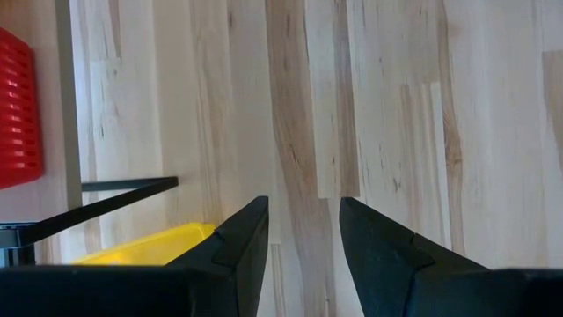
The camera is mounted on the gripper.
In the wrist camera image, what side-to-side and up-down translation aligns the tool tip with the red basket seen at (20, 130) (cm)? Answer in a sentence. Jog 17.2 centimetres to the left and 1.4 centimetres up.
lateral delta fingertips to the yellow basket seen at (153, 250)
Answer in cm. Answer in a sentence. My estimate is 16.4 centimetres to the left.
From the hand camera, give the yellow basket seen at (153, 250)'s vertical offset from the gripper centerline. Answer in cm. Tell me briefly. Should be 15.8 centimetres down.
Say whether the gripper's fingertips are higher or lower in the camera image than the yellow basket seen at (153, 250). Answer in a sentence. The gripper's fingertips are higher in the camera image.
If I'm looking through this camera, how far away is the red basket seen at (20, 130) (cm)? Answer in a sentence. The camera is 17.3 centimetres from the red basket seen at (20, 130).
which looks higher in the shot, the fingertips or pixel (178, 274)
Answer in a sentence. The fingertips are higher in the shot.
